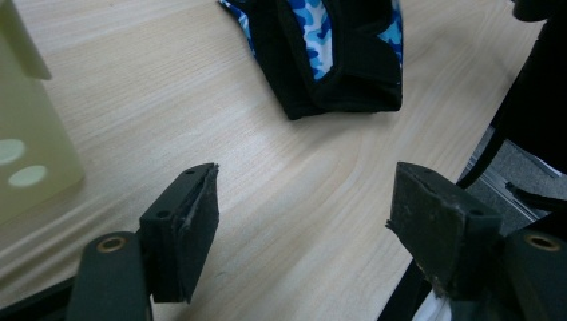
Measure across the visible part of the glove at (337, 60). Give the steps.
Real size ~ 8.6 cm
Edges: (256, 60), (401, 60)
Size in the image = 401 - 256 = 145 px
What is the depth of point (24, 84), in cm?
6.7
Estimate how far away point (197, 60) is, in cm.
16.2
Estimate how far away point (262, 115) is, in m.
0.156
